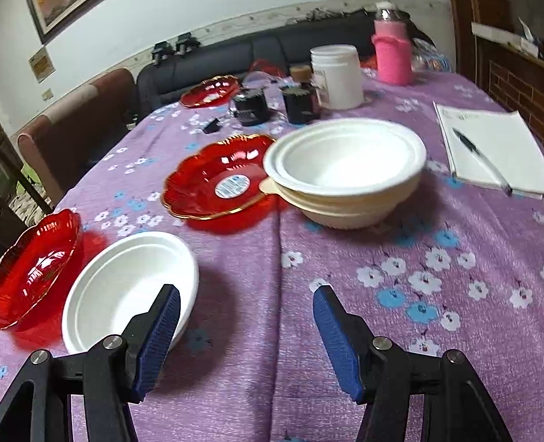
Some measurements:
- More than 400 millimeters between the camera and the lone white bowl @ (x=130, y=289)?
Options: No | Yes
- No
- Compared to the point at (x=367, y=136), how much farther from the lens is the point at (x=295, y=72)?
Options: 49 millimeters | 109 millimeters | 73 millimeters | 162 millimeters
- 109 millimeters
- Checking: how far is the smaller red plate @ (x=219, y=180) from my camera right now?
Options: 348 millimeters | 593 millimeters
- 348 millimeters
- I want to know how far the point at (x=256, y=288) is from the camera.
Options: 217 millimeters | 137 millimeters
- 217 millimeters
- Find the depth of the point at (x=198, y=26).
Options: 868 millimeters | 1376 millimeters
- 1376 millimeters
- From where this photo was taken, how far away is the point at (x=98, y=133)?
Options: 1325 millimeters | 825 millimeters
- 1325 millimeters
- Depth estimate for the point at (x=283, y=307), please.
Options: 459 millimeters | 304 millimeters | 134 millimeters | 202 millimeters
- 202 millimeters
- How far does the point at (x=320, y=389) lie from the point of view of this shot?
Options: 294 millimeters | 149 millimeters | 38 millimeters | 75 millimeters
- 149 millimeters
